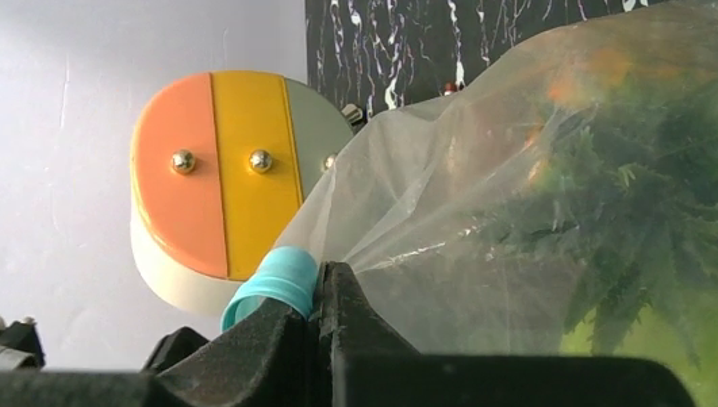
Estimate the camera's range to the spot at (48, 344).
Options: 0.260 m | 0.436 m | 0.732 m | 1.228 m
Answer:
0.732 m
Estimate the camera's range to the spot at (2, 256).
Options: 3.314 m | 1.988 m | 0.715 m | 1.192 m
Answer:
0.715 m
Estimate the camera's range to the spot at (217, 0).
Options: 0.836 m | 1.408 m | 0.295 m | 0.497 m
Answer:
0.836 m
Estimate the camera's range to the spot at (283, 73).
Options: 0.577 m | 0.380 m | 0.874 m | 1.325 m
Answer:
0.874 m
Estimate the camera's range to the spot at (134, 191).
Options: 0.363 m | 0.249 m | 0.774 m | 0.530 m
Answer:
0.530 m
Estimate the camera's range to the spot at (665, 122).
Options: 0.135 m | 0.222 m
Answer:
0.222 m
